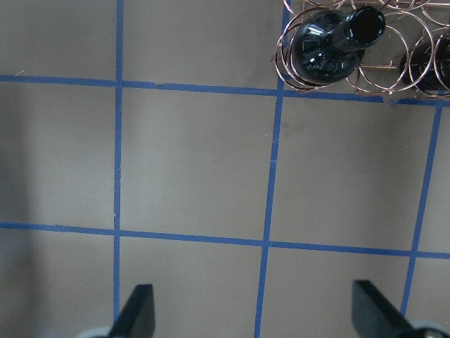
1. In the image from the wrist camera, what shift lines the gripper up on the bottle at (330, 41) in cm?
7.6 centimeters to the right; 15.6 centimeters up
2. Would a 6.3 centimeters advance of the TCP along its approach vector fall short of the bottle at (330, 41)? Yes or no?
yes
